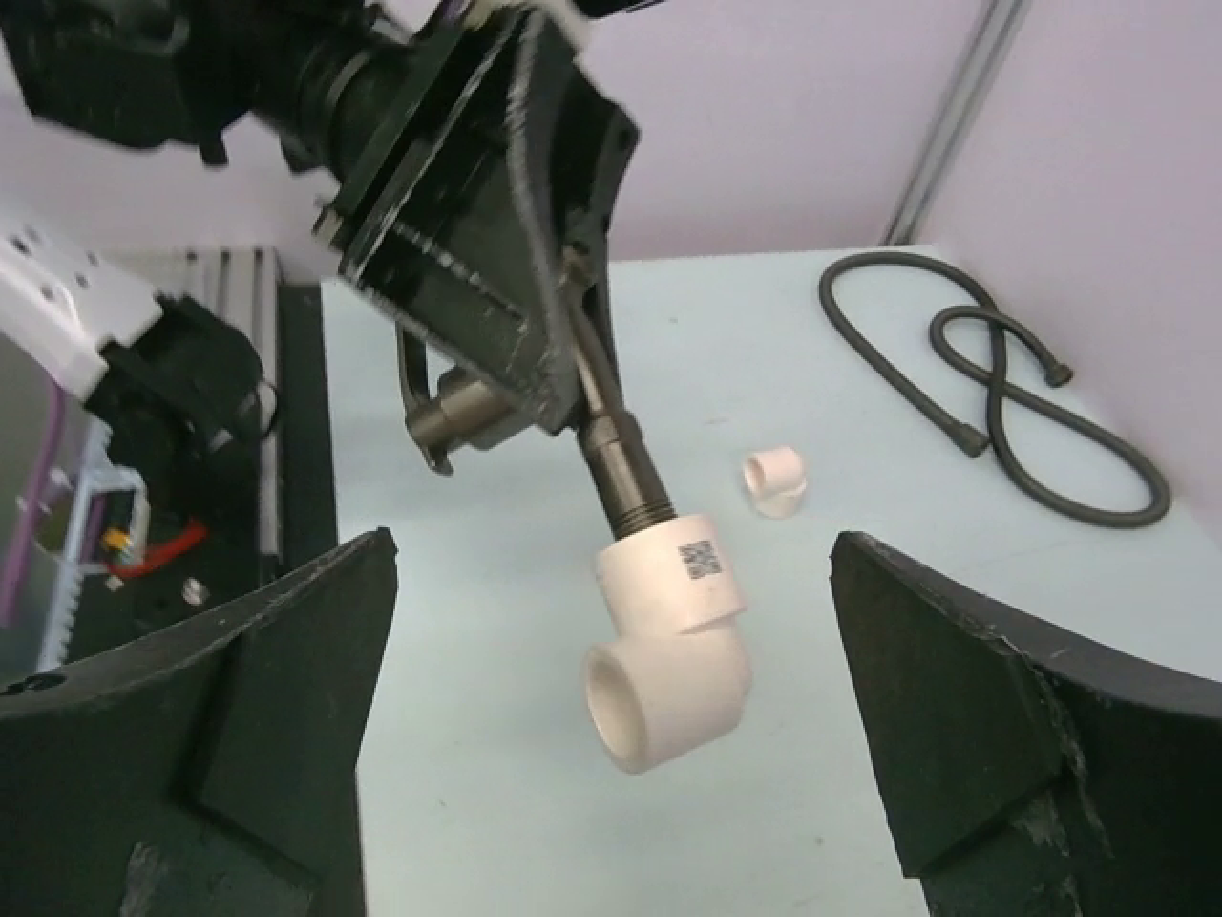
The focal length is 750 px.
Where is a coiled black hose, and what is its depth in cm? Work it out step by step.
Pixel: (986, 310)
Opposite edges: (851, 254), (1136, 526)
Size in the image = sqrt((1136 - 851)**2 + (526 - 254)**2) = 394 px
Actual size ~ 39.7 cm
Distance from the camera = focal length * actual size / size in the image = 750 * 39.7 / 394 = 75.6 cm
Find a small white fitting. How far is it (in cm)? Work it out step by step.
Pixel: (774, 472)
Opposite edges: (749, 490), (804, 476)
Size in the image = sqrt((804 - 749)**2 + (490 - 476)**2) = 57 px
Actual size ~ 4.2 cm
Distance from the camera = focal length * actual size / size in the image = 750 * 4.2 / 57 = 55.3 cm
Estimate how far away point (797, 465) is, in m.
0.549
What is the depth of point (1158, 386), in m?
0.655
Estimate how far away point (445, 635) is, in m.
0.479
